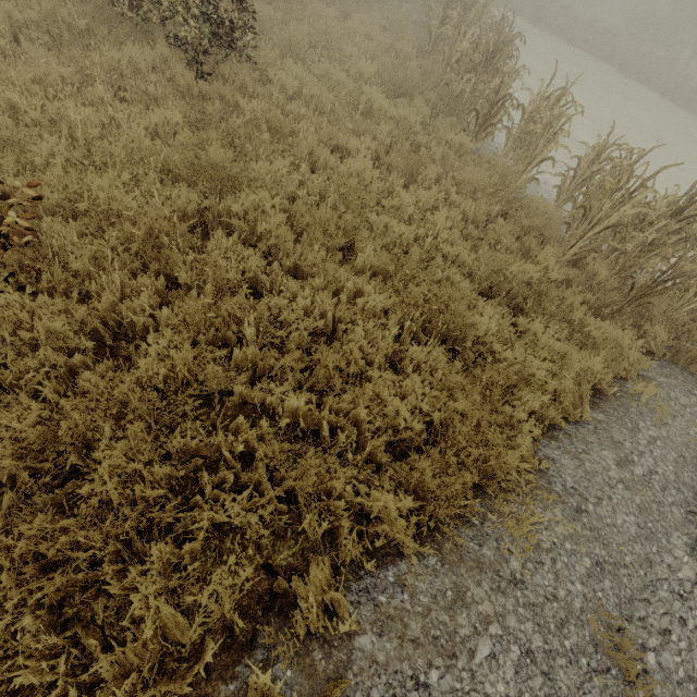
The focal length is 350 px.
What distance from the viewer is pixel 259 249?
424 cm

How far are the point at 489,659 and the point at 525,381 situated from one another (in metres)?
2.80

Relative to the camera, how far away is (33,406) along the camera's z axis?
92.7 inches

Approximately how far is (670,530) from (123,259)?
5.71m

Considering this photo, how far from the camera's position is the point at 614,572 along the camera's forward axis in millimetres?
2807

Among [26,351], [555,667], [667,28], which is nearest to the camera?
[555,667]

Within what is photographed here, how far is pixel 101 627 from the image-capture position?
7.09 feet

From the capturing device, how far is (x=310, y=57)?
796 cm

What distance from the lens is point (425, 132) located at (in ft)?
23.9

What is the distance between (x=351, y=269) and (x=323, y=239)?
0.50 metres

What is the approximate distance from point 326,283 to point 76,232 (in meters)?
2.53

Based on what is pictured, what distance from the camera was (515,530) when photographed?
2.76 m

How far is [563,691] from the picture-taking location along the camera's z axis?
224cm

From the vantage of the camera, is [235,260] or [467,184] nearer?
[235,260]

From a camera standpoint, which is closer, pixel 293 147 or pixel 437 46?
pixel 293 147

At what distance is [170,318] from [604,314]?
5.76 m

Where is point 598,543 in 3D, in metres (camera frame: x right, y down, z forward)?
(2.09, 1.63, 2.91)

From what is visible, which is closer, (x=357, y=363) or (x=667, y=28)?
(x=357, y=363)

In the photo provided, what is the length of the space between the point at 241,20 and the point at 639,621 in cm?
895

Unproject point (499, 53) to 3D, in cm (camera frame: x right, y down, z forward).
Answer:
(355, -694, 821)

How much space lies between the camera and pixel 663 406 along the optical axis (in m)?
4.10

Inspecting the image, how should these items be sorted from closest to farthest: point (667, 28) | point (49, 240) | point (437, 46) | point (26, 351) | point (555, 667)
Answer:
point (555, 667), point (26, 351), point (49, 240), point (437, 46), point (667, 28)
